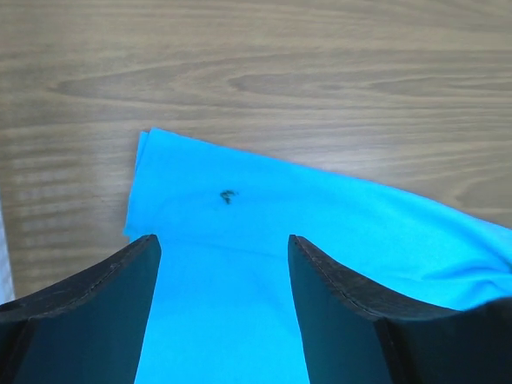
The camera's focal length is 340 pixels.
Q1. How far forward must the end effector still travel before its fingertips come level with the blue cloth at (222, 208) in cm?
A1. 7.4 centimetres

